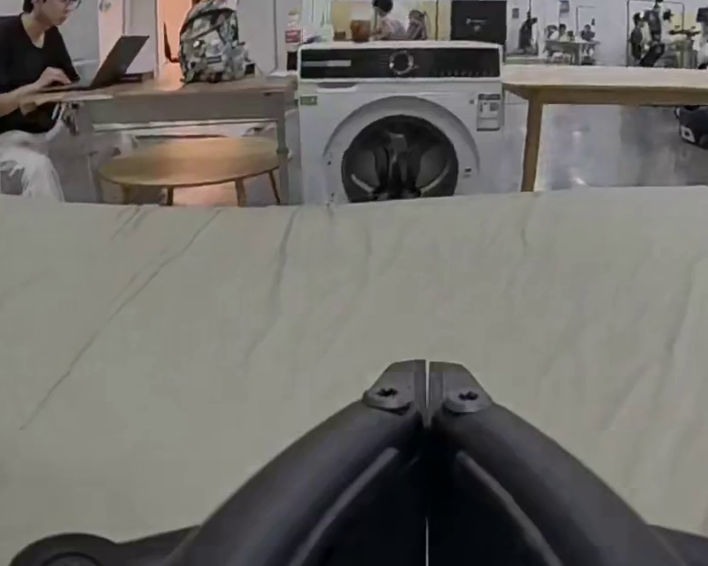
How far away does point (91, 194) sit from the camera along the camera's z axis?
1.85 metres

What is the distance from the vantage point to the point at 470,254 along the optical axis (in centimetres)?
72.7

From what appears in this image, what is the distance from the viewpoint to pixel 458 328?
563mm

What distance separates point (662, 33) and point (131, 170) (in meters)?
6.41

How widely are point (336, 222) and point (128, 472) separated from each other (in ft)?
1.87

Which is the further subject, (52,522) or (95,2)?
(95,2)

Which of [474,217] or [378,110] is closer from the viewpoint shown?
[474,217]

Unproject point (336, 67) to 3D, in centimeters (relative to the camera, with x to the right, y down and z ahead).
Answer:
(-5.8, -59.3, 134.6)

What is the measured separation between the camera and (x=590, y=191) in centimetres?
93.0

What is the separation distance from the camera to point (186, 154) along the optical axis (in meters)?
1.92

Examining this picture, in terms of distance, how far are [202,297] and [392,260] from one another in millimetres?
264

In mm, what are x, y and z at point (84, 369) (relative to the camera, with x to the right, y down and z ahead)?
(-283, 106, 509)

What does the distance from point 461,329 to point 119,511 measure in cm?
38.0

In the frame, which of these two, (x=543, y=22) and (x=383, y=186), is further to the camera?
(x=543, y=22)

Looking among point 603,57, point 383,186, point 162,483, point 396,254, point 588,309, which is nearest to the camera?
point 162,483

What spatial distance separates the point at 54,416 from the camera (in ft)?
1.46

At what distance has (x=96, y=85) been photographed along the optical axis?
1598mm

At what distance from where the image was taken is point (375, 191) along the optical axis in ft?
5.14

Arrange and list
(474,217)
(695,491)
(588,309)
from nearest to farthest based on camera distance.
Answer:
(695,491) → (588,309) → (474,217)

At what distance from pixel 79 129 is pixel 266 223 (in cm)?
139.9

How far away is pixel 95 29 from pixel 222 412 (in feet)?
20.36

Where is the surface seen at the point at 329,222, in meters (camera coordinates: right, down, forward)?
(-0.042, -0.101, 0.866)

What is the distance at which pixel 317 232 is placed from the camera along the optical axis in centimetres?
83.7
